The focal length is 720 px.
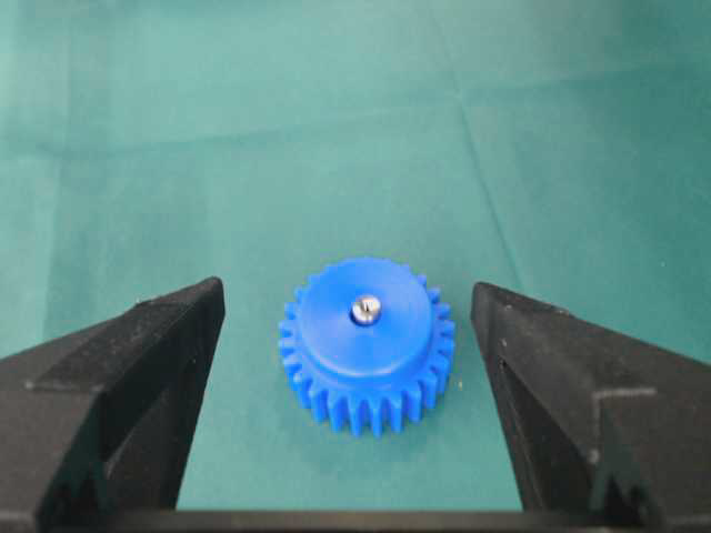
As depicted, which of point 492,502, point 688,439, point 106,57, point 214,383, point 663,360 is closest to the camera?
point 688,439

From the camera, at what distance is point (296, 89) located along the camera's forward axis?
1.473ft

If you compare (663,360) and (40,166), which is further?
(40,166)

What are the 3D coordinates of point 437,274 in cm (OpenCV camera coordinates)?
(4.4, -0.1, 37.3)

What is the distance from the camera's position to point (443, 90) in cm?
44.3

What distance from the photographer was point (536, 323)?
0.397 ft

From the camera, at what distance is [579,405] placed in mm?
100

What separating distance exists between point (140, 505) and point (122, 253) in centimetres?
29.0

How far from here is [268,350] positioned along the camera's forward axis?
35.4cm

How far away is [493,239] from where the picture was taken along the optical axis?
38.3cm

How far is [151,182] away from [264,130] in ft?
0.24

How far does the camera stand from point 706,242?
0.38 metres

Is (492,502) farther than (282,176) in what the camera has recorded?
No

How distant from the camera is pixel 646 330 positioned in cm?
35.0

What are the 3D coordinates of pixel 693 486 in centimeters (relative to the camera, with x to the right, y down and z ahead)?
(3.8, 2.3, 7.9)

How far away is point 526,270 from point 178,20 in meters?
0.29

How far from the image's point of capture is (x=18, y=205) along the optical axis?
1.338 ft

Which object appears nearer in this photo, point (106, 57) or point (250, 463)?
point (250, 463)

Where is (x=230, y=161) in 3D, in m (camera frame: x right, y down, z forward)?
(-0.070, -0.067, 0.420)

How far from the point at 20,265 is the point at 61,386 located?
32.3 cm

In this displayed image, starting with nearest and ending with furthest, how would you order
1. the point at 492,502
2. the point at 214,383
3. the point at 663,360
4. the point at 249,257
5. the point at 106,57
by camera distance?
the point at 663,360, the point at 492,502, the point at 214,383, the point at 249,257, the point at 106,57

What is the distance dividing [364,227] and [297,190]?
46mm

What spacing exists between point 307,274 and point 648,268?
17.5 centimetres
